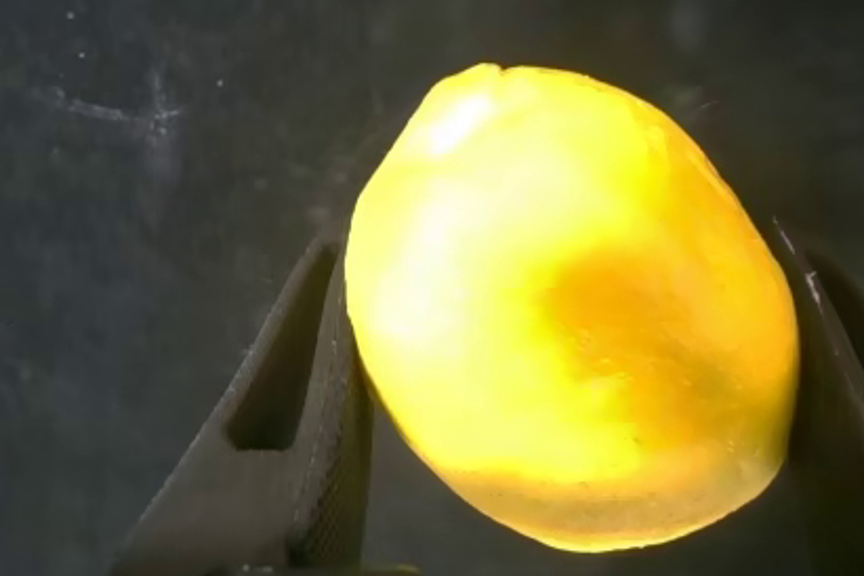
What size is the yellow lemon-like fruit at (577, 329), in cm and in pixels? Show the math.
Physical size ≈ 7.7 cm
Edge pixels: (429, 94), (701, 526)
Size in pixels = √((701 − 429)² + (526 − 94)²) = 510 px
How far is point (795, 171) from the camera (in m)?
0.16
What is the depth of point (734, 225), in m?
0.10
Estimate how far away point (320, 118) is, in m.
0.15
